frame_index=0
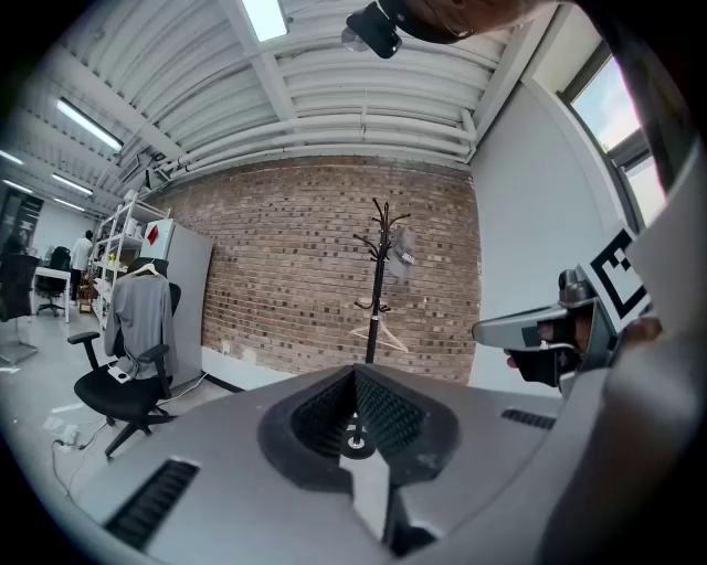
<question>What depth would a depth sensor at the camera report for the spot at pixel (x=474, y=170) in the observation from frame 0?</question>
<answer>Approximately 1.47 metres</answer>
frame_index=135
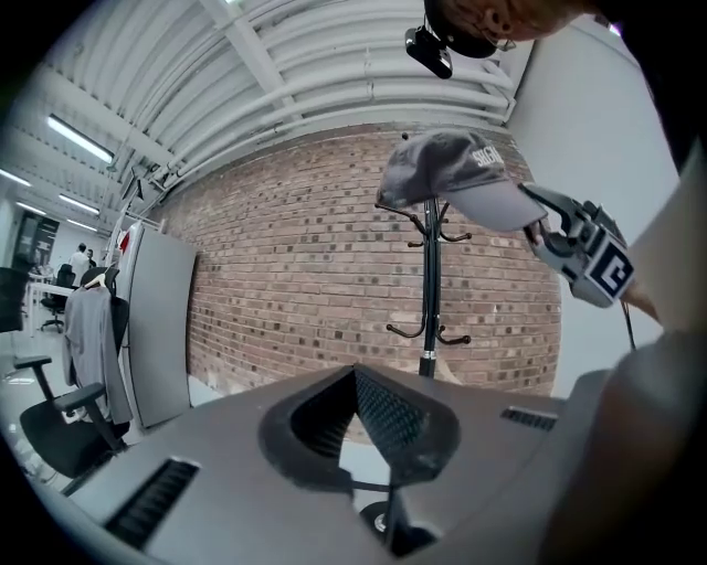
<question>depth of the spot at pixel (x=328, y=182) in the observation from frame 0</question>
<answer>Approximately 1.58 metres</answer>
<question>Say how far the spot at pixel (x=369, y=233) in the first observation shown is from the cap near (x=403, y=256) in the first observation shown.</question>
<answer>Approximately 0.70 metres</answer>
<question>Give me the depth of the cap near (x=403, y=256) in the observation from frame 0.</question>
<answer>Approximately 0.88 metres</answer>
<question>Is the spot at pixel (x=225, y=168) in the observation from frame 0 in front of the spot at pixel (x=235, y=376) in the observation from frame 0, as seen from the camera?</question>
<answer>No</answer>
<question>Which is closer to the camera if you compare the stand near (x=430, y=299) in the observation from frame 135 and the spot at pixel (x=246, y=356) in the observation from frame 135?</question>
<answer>The stand near (x=430, y=299) in the observation from frame 135</answer>
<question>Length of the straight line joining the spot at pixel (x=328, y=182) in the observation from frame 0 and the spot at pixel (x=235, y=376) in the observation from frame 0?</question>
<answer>Approximately 2.21 metres</answer>
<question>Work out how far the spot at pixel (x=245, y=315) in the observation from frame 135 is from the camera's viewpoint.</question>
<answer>Approximately 1.00 metres</answer>
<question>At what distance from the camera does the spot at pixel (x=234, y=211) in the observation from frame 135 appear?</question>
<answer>Approximately 1.20 metres</answer>
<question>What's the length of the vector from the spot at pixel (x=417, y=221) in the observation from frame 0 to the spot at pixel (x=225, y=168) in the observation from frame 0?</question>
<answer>Approximately 2.56 metres</answer>
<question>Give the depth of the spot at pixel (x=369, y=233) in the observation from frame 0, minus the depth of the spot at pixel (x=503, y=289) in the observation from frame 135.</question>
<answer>0.74 metres</answer>
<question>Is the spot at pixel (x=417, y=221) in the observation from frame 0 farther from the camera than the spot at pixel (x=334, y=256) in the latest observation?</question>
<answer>Yes</answer>
